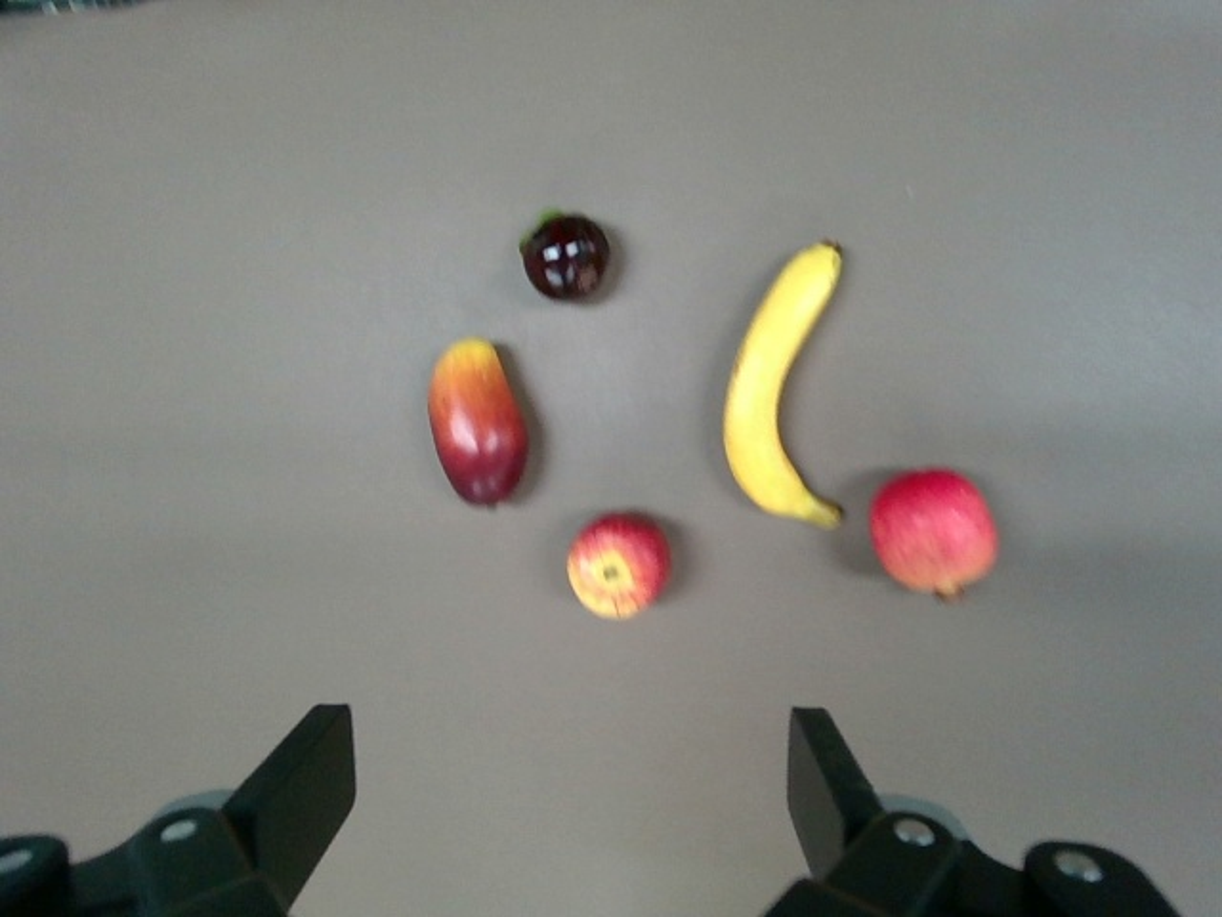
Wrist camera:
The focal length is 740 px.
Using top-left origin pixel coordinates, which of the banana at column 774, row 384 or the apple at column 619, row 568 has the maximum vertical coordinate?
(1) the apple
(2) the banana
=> (1)
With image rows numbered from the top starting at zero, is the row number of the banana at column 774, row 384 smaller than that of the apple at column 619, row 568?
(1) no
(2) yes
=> (2)
